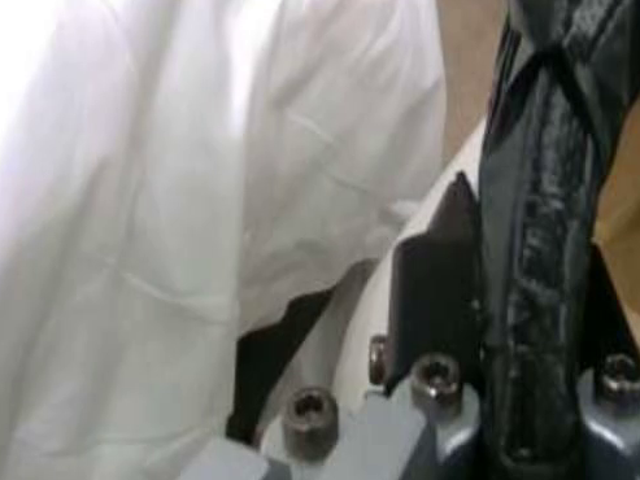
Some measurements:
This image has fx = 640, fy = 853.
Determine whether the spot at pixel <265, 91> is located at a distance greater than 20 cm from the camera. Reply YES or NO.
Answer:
YES
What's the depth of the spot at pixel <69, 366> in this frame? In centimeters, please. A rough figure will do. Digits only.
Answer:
23
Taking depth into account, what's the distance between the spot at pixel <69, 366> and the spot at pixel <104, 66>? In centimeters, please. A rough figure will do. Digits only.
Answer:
8
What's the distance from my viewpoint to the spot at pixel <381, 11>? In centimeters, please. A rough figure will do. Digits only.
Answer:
36
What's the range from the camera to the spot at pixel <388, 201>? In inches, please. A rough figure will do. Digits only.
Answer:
18
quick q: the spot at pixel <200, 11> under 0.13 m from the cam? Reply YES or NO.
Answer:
NO
